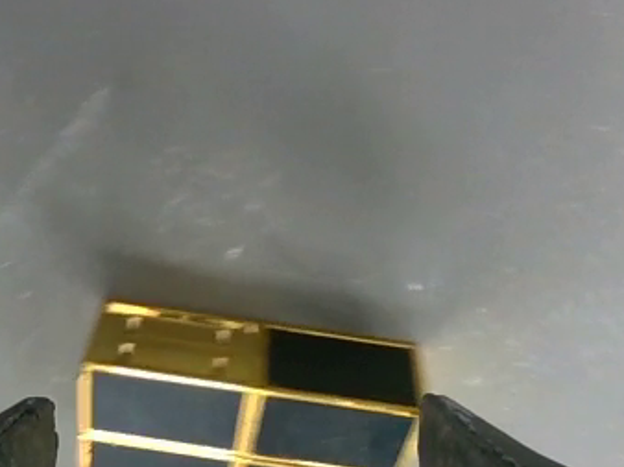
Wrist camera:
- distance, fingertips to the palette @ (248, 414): 7 mm
